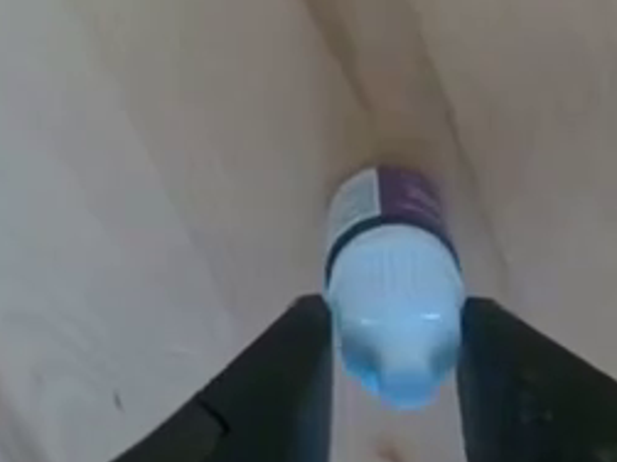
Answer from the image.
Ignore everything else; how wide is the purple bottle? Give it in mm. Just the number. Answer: 17
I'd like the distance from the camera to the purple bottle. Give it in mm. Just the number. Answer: 97
